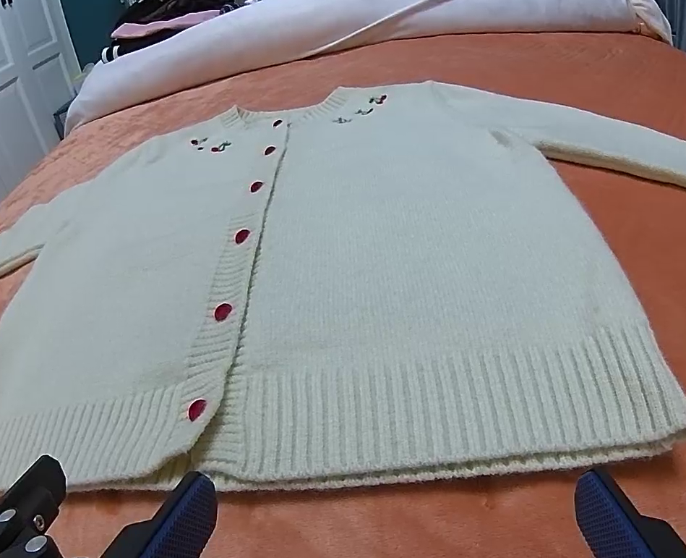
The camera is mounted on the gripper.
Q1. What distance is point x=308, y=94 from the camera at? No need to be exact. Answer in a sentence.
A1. Point x=308, y=94 is at a depth of 26 inches.

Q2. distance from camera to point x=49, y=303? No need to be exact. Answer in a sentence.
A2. Point x=49, y=303 lies at roughly 13 inches from the camera.

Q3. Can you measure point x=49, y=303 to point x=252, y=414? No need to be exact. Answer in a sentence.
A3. Between point x=49, y=303 and point x=252, y=414, the distance is 10 inches.

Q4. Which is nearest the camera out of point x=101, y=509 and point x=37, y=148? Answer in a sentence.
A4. Comparing point x=101, y=509 with point x=37, y=148, the nearer to the camera is point x=101, y=509.

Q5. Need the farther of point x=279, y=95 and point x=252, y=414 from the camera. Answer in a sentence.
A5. Depth comparison of point x=279, y=95 and point x=252, y=414: the farther is point x=279, y=95.

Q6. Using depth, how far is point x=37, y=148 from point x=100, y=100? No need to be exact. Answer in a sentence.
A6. In the real scene, point x=37, y=148 and point x=100, y=100 are separated by 35 inches, point to point.

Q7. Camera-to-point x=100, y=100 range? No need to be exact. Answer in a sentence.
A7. Point x=100, y=100 is at a depth of 36 inches.

